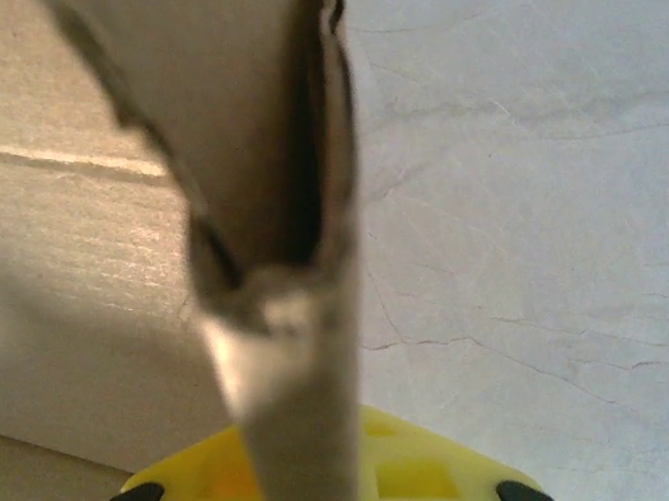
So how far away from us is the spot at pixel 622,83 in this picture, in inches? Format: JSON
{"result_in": 9.8}
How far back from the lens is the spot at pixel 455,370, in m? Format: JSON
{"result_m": 0.277}
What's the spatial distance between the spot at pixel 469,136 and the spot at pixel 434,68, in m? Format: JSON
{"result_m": 0.039}
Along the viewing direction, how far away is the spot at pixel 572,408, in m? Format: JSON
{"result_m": 0.280}
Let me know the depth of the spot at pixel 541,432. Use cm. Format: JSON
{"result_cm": 28.3}
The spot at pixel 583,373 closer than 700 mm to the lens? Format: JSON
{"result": true}
